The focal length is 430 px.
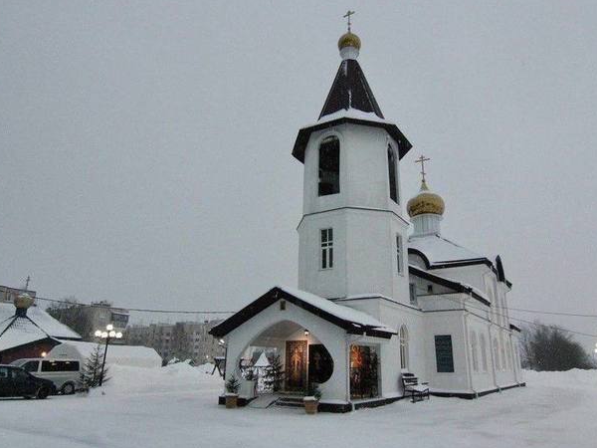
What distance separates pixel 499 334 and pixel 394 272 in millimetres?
14281

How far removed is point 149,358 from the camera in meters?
43.5

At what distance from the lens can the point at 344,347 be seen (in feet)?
46.1

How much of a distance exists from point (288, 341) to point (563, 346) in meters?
70.3

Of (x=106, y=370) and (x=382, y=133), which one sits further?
(x=106, y=370)

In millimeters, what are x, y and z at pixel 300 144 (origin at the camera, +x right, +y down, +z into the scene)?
(158, -3925, 21332)

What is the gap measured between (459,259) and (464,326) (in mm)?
6173

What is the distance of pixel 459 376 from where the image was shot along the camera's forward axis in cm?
1932

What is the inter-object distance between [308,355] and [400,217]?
7.44 meters

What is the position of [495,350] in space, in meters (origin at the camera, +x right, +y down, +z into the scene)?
(12.19, 7.85, 26.02)

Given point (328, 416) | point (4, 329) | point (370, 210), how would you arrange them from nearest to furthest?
point (328, 416), point (370, 210), point (4, 329)

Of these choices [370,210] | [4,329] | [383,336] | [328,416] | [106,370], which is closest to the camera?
[328,416]

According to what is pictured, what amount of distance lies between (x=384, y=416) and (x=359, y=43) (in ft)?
60.0

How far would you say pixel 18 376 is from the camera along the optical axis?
57.0 ft

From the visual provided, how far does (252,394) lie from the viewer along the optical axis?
15.7 metres

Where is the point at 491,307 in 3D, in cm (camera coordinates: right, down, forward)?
(1158, 498, 2522)

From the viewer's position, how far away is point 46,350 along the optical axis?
101 feet

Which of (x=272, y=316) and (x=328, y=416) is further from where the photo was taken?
(x=272, y=316)

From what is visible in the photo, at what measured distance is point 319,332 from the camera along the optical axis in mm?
14475

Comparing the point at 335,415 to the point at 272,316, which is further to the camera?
the point at 272,316

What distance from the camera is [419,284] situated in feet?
71.4

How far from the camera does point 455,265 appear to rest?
982 inches

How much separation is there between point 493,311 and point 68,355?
28001mm
